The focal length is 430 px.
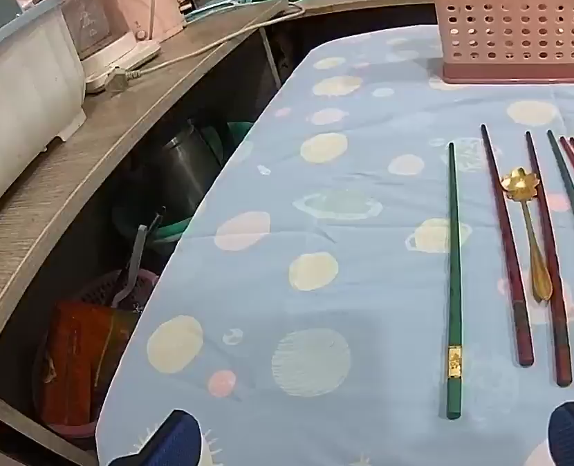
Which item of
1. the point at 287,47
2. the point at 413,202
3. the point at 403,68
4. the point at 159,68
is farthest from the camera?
the point at 287,47

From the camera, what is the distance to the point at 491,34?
37.7cm

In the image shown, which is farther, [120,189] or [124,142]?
[120,189]

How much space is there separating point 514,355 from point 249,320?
16.7 cm

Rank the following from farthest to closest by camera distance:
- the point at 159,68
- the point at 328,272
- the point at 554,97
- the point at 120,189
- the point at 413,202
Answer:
the point at 120,189 > the point at 159,68 > the point at 554,97 > the point at 413,202 > the point at 328,272

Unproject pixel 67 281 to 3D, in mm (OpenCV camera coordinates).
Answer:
(-404, 74, 698)

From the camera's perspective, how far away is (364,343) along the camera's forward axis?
0.772 ft

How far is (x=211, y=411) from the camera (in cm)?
23.6

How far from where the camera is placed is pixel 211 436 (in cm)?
22.4

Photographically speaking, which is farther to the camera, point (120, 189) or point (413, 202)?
point (120, 189)

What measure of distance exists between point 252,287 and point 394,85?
0.996 feet

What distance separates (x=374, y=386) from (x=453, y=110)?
294mm

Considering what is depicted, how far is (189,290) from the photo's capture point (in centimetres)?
32.0

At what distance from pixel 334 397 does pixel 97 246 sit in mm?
678

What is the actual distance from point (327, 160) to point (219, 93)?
54.9 cm

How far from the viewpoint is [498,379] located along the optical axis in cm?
19.0

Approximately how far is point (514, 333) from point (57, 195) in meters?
0.40

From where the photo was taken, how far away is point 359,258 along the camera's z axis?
0.28 metres

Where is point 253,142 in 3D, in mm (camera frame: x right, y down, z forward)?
(-38, -99, 458)

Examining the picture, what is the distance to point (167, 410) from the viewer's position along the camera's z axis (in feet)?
0.81

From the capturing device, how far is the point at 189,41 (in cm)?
66.6

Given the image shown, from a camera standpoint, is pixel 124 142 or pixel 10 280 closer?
pixel 10 280

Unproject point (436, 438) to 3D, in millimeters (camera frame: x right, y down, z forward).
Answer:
(71, 101, 181)
